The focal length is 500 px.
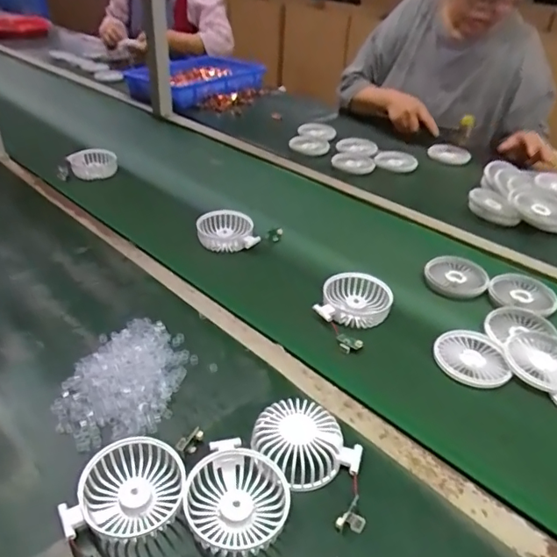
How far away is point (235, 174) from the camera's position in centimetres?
113.2

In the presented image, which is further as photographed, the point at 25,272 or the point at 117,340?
the point at 25,272

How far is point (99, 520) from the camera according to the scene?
1.398 ft

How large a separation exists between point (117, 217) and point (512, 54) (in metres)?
0.937

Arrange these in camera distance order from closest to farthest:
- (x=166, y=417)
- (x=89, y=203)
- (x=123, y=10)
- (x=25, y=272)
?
(x=166, y=417) → (x=25, y=272) → (x=89, y=203) → (x=123, y=10)

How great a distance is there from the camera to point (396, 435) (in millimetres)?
524

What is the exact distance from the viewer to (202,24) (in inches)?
68.56

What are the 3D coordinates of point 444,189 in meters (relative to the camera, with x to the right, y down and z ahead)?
(0.374, -0.201, 1.161)

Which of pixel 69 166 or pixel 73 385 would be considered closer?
pixel 73 385

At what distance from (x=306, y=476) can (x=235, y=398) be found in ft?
0.394

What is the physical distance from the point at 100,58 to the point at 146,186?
128.9cm

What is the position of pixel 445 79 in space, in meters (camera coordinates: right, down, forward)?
(0.397, -0.476, 1.227)

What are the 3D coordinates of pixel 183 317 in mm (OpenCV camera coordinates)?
(-124, 52, 646)

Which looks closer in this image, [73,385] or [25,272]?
[73,385]

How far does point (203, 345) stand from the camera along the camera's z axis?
609 millimetres

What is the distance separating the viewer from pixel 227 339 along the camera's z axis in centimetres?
62.3

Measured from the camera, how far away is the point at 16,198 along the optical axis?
0.925 m

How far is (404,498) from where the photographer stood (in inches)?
17.93

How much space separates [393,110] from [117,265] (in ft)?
2.658

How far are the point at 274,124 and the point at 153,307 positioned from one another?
0.790m

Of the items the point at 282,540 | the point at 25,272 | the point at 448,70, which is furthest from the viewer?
the point at 448,70

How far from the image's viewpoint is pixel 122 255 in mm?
742

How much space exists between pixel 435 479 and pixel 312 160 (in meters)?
0.780
